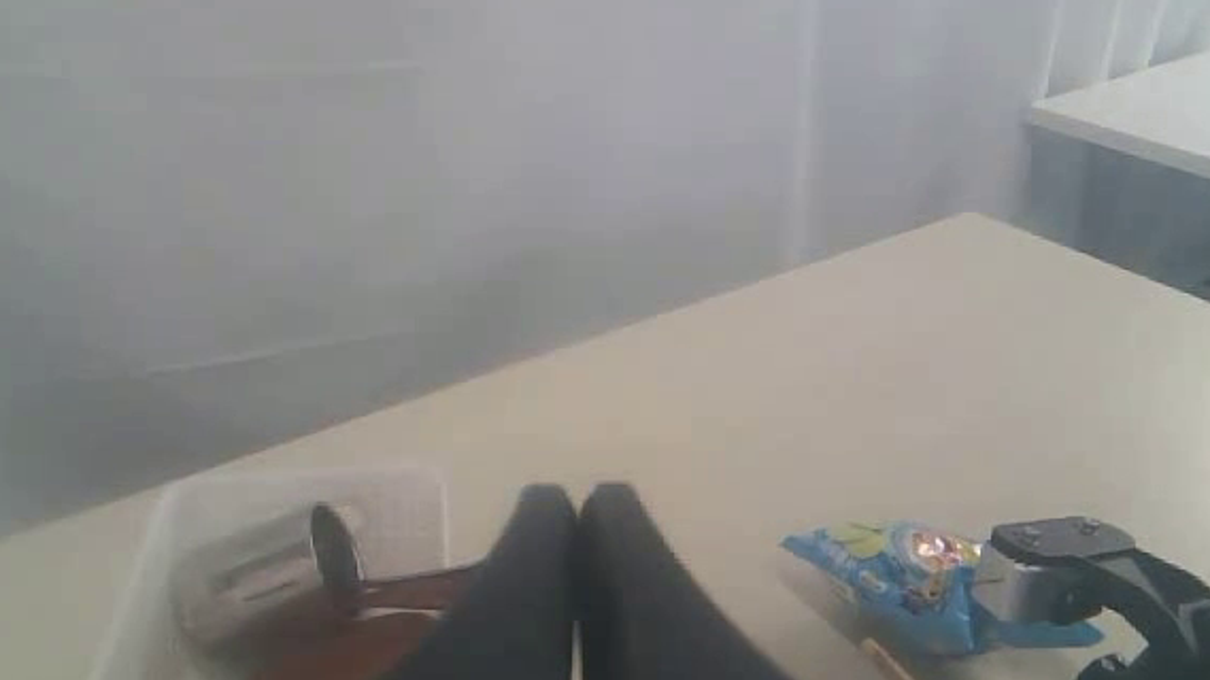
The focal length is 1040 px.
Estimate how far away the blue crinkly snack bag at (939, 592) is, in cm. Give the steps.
Physical size ≈ 6.3 cm
Endpoints: (906, 640), (974, 542)
Apparent size = sqrt((974 - 906)^2 + (640 - 542)^2) = 119 px
Depth = focal length * physical size / apparent size = 1040 * 6.3 / 119 = 55.1 cm
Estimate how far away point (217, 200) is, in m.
0.94
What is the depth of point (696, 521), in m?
0.68
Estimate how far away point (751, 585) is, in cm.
62.7
